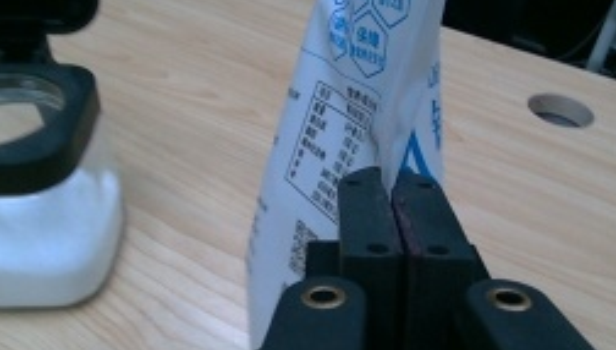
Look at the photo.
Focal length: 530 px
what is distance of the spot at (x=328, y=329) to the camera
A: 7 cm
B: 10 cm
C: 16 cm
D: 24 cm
A

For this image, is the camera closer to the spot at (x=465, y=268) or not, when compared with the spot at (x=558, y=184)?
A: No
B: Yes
B

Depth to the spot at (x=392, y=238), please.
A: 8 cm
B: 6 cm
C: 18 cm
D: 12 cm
A

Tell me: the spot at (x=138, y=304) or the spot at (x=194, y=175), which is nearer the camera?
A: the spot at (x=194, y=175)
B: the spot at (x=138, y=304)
B

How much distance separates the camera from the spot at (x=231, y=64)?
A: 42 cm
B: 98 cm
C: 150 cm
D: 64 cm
A

